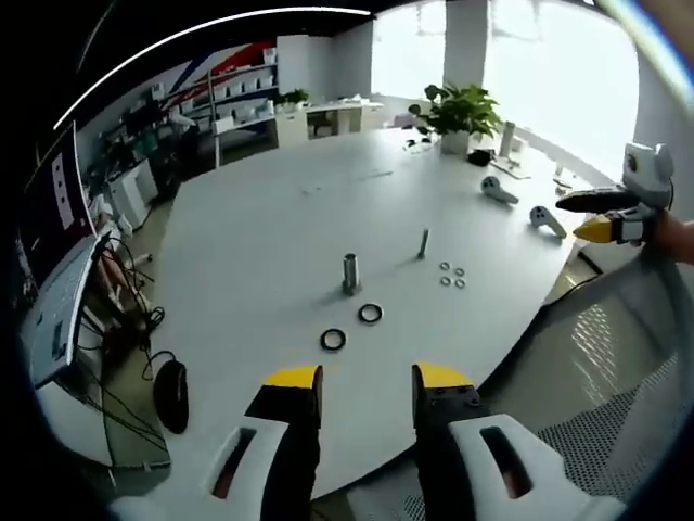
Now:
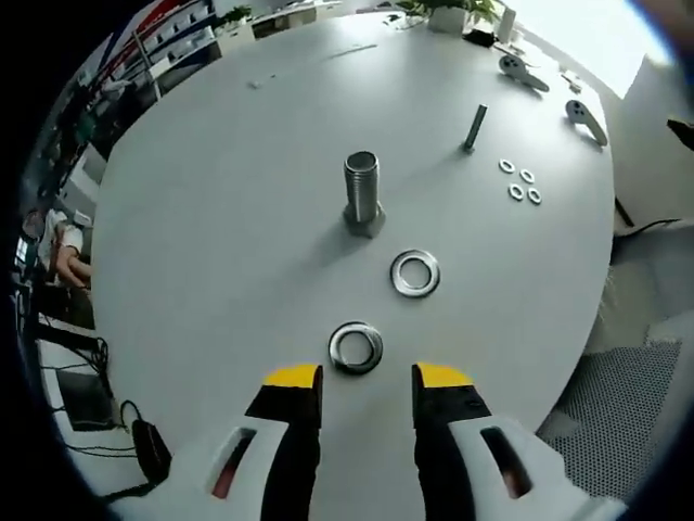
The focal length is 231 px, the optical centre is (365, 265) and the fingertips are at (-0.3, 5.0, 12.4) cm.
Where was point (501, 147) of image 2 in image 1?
[448, 251]
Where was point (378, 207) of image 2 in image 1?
[358, 281]
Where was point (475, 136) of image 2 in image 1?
[424, 249]
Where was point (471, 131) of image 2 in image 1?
[421, 246]
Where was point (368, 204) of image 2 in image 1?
[352, 278]
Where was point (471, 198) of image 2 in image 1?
[413, 282]
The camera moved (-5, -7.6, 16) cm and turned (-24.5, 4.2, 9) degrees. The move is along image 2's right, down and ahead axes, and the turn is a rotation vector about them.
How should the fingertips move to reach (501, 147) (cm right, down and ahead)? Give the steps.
Same point in image 1: (448, 251)
Lens distortion: too large to triangulate
Estimated depth: about 20.5 cm
Right of the camera: about 15.6 cm
Down from the camera: about -13.5 cm
Offset = (right, down, depth) - fingertips = (15.6, -13.5, 20.5) - (-0.3, 5.0, 12.4) = (15.9, -18.5, 8.1) cm
If I closed now, would that point be between the fingertips? no
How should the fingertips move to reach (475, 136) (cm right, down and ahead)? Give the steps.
Same point in image 1: (424, 249)
Lens distortion: too large to triangulate
Estimated depth: about 18.0 cm
Right of the camera: about 10.7 cm
Down from the camera: about -12.5 cm
Offset = (right, down, depth) - fingertips = (10.7, -12.5, 18.0) - (-0.3, 5.0, 12.4) = (11.0, -17.5, 5.6) cm
If I closed now, would that point be between the fingertips? no
